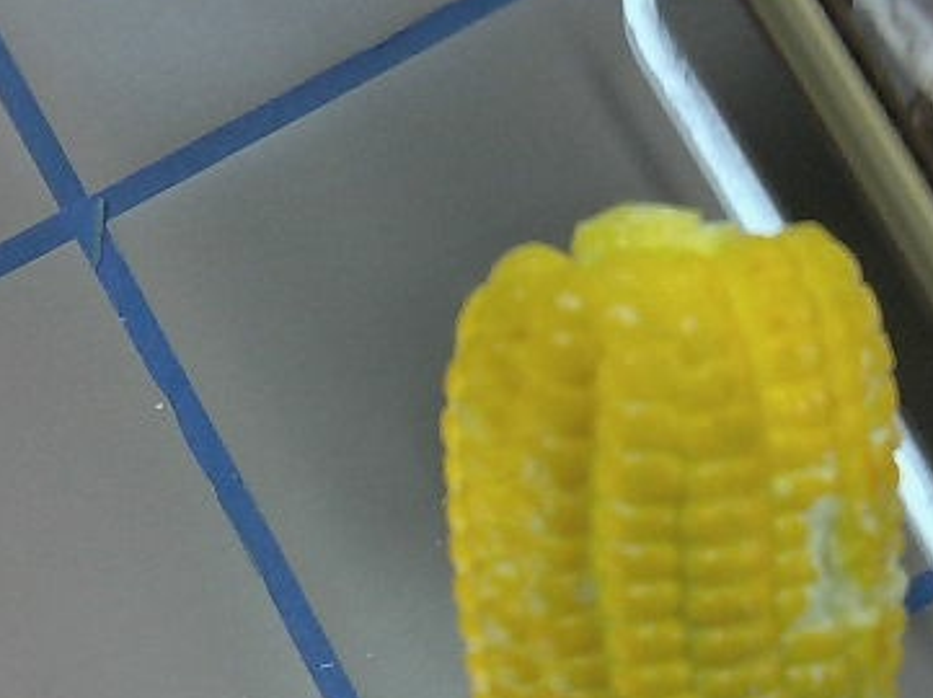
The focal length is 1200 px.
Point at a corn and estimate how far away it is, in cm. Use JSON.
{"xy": [668, 420], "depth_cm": 11.3}
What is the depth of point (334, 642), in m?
0.39
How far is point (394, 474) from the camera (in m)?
0.39
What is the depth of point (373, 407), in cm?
39.1
